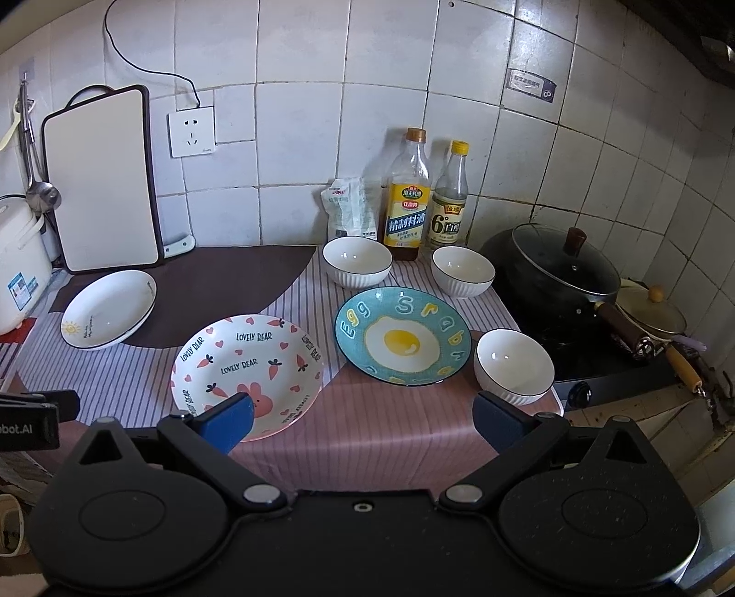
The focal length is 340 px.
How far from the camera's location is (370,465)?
1.358 ft

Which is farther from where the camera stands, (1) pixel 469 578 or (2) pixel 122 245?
(2) pixel 122 245

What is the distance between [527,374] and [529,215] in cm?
45.2

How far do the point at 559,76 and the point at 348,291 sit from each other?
2.069 ft

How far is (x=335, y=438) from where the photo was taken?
0.389 meters

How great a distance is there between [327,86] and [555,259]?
510 mm

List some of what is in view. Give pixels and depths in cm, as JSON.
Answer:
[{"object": "blue egg plate", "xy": [403, 335], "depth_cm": 51.8}, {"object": "white sun plate", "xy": [109, 309], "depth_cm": 49.0}, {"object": "lidded black wok", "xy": [561, 272], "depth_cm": 52.6}, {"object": "pink rabbit plate", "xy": [248, 368], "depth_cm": 43.9}]

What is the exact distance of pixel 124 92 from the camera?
0.388 m

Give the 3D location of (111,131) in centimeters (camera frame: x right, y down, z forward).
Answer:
(-46.0, -34.7, 42.4)

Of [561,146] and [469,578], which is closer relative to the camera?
[469,578]

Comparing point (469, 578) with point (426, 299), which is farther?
point (426, 299)

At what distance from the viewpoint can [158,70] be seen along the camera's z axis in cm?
39.4

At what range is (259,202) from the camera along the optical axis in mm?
625

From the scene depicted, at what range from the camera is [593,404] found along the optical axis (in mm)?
583

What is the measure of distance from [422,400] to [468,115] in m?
0.522

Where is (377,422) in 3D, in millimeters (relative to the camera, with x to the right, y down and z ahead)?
(17, 124, 410)

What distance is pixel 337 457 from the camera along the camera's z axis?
394mm

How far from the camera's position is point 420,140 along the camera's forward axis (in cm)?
53.2
